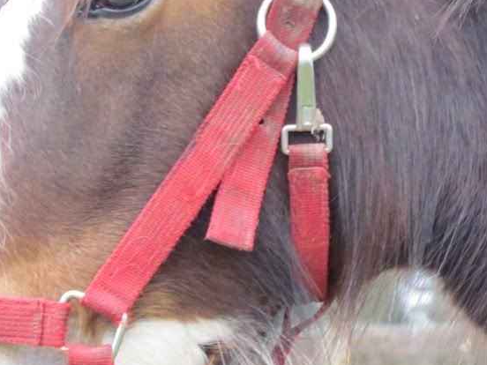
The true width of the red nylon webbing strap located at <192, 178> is 2.6 centimetres.
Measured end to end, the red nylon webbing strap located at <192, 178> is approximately 18.7 centimetres.
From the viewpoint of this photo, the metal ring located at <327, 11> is 75.3 centimetres away.
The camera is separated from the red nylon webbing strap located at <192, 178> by 73.9 centimetres.
